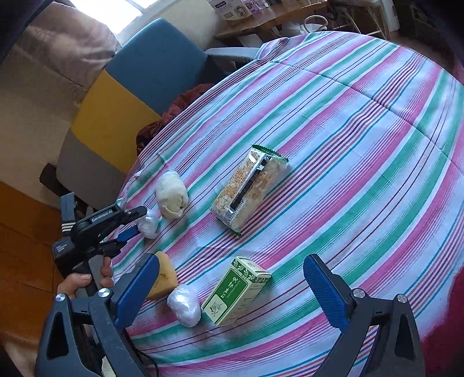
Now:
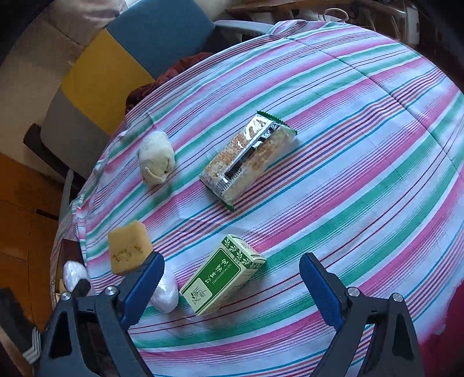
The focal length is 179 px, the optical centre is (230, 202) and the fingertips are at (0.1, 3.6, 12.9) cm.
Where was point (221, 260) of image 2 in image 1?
[232, 278]
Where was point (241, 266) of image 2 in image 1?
[248, 281]
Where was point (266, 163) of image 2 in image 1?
[264, 191]
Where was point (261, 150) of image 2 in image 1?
[257, 181]
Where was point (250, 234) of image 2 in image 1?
[256, 254]
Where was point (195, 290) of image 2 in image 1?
[213, 304]
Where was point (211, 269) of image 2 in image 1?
[225, 286]
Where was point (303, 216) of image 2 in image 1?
[299, 234]
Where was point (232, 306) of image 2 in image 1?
[246, 317]
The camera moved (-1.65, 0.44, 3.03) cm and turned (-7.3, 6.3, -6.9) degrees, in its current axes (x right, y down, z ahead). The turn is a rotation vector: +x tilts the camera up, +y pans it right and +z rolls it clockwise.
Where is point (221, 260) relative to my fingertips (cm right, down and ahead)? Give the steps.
In image 1: (232, 278)
Lens distortion: small
With the camera's turn undone = (232, 278) rotated by (7.3, -6.3, 6.9) degrees = (205, 251)
Parallax in x = 205 - 221 = -16 px
Pixels from centre = 205 - 230 = -25 px
Depth = (focal length * move right - pixels from centre * move ahead) / parallax = (179 * (-1.65) - (-25) * 3.03) / (-16) = (-295.35 - (-75.75)) / (-16) = -219.6 / (-16) = 13.7 cm
Right of the camera ≈ -0.8 cm
Down from the camera ≈ 4.6 cm
Offset = (right, down, depth) - fingertips = (-0.8, 4.6, 13.7) - (0.1, 3.6, 12.9) = (-0.9, 1.0, 0.8) cm
Between the fingers? maybe
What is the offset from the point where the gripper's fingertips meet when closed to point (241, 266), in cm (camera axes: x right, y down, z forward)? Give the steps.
In image 1: (248, 281)
Lens distortion: small
With the camera's turn undone = (248, 281) rotated by (7.3, -6.3, 6.9) degrees = (220, 255)
Parallax in x = 220 - 241 = -21 px
Pixels from centre = 220 - 230 = -10 px
Depth = (focal length * move right - pixels from centre * move ahead) / parallax = (179 * (-1.65) - (-10) * 3.03) / (-21) = (-295.35 - (-30.3)) / (-21) = -265.05 / (-21) = 12.6 cm
Right of the camera ≈ 0.8 cm
Down from the camera ≈ 4.7 cm
Offset = (right, down, depth) - fingertips = (0.8, 4.7, 12.6) - (0.1, 3.6, 12.9) = (0.7, 1.1, -0.3) cm
Between the fingers? yes
